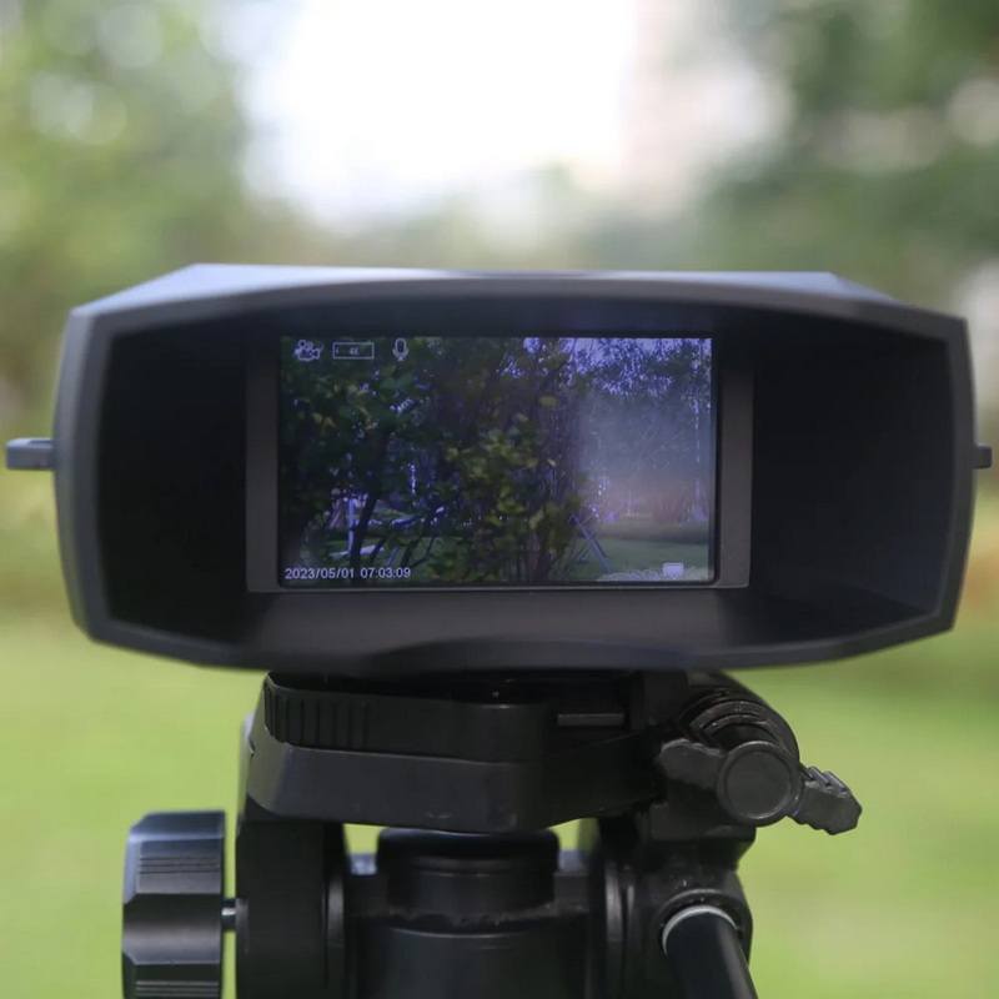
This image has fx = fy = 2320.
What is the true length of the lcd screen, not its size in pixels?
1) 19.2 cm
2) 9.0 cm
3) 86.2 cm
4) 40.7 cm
2)
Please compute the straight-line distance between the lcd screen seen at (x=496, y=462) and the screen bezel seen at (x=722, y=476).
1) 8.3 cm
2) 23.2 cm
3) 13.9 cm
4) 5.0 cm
4)
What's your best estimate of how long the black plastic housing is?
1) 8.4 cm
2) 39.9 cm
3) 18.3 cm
3)
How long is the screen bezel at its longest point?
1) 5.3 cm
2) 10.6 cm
2)
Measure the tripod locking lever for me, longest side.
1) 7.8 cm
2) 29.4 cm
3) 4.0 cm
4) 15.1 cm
3)
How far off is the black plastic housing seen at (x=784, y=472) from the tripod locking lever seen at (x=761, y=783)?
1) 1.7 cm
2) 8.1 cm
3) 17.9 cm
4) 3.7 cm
2)
